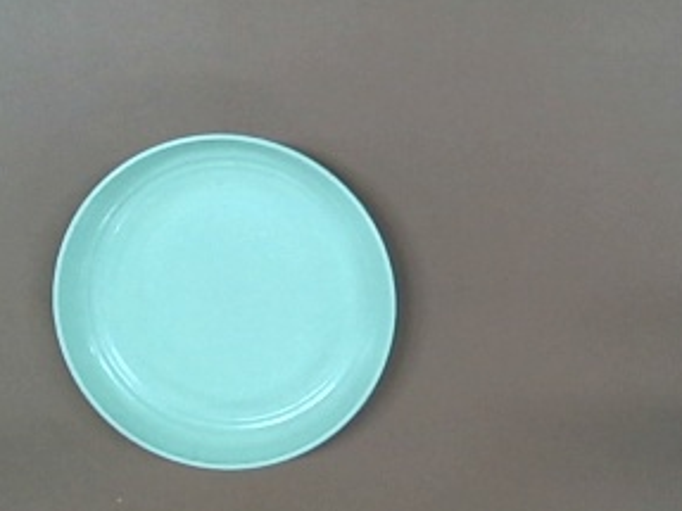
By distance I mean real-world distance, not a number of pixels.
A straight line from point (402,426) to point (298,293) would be 105 millimeters long.
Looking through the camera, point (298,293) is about 552 millimeters away.
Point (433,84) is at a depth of 531 millimeters.
